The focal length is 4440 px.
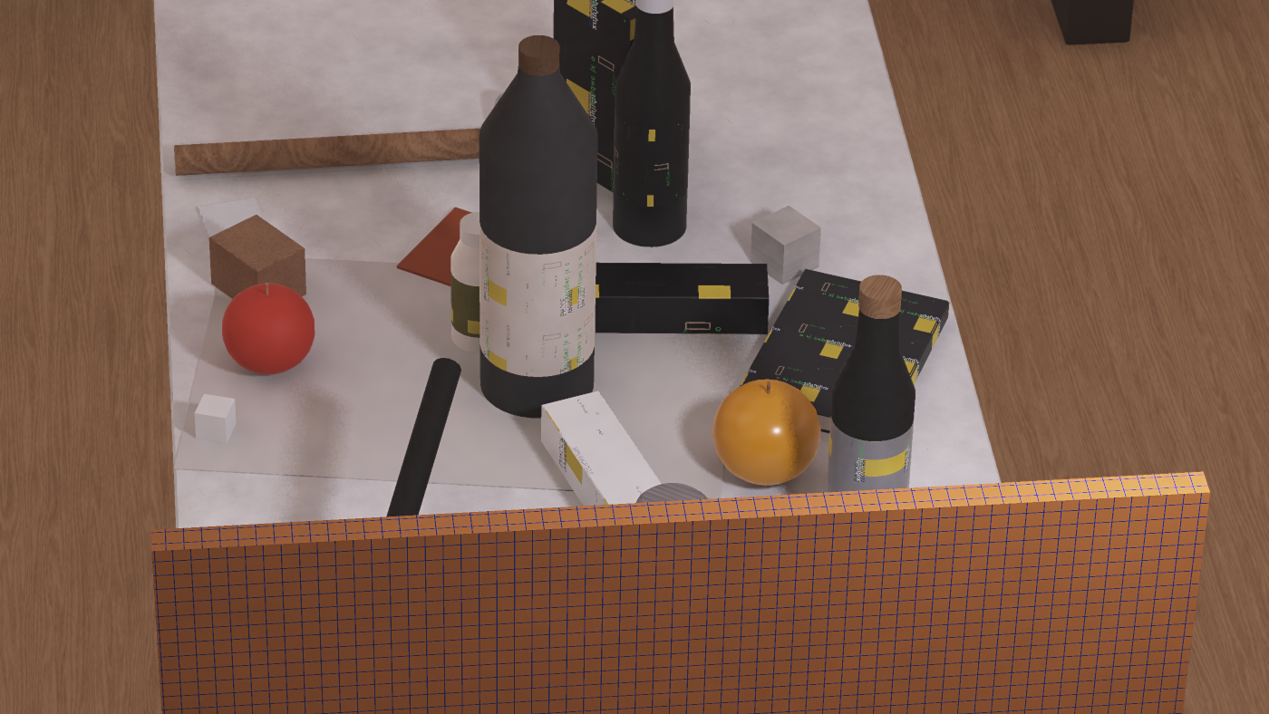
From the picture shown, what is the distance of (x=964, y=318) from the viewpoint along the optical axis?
4728mm

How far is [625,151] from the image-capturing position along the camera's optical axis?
3.532m

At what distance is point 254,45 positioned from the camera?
12.471ft

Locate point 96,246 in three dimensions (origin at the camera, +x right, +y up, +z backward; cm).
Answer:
(-58.2, 12.0, -480.4)

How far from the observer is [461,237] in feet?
11.197

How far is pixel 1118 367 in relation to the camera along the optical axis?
4665 millimetres

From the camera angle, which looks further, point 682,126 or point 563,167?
point 682,126

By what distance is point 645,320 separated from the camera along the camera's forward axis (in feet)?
11.405

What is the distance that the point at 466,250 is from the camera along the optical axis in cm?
341.4

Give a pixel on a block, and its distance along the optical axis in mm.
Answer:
[215,418], 3353 mm

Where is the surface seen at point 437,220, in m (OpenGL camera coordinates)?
(-0.160, 0.111, -3.602)

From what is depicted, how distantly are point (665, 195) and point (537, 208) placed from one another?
290 mm

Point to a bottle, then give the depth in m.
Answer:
(873, 399), 3.181 m

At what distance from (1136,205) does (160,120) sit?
1.522 meters

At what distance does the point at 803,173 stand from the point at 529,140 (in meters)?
0.465

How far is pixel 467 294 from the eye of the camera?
3.429m

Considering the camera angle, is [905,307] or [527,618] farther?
[905,307]

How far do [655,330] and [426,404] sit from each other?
315mm

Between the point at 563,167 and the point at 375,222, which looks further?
the point at 375,222
